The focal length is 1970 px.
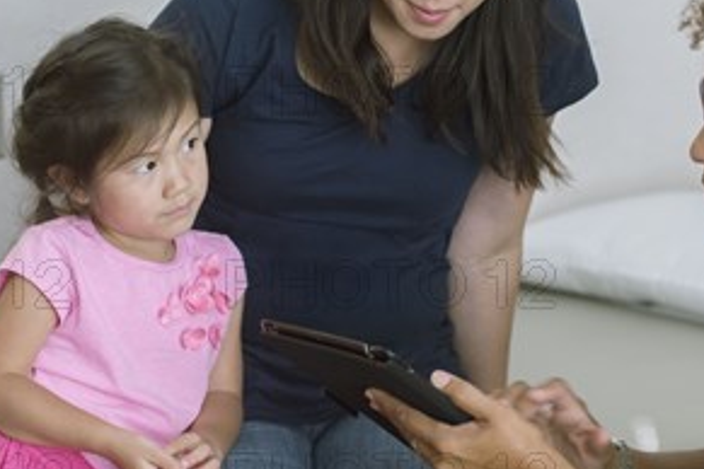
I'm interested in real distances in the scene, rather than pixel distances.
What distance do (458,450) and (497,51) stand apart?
50cm

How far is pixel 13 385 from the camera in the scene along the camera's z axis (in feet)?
5.82

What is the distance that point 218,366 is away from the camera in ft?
6.31

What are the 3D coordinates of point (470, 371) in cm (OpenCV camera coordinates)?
(13, 15, 213)

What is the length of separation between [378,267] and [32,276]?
1.28ft

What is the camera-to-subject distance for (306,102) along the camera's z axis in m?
1.97

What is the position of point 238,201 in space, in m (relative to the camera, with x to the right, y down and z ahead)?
(-0.11, -0.03, 2.00)

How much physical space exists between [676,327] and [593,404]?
385 millimetres

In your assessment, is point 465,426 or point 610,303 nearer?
point 465,426

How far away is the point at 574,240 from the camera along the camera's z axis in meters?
2.85

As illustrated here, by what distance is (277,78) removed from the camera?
196 cm

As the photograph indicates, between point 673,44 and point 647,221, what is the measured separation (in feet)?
1.34

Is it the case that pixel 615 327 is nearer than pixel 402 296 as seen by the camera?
No

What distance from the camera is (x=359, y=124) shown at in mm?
1976

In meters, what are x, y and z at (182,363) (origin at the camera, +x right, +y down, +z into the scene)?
(-0.16, 0.12, 1.87)

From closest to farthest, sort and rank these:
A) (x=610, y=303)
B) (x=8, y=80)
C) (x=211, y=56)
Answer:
1. (x=211, y=56)
2. (x=8, y=80)
3. (x=610, y=303)

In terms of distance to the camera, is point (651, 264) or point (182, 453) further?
point (651, 264)

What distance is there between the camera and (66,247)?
1.82 meters

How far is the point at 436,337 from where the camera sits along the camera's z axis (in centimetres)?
208

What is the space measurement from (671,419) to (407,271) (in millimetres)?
474

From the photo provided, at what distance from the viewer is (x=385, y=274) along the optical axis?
204cm

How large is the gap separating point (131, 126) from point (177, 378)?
25cm

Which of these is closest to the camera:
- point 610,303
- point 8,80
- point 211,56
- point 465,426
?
point 465,426
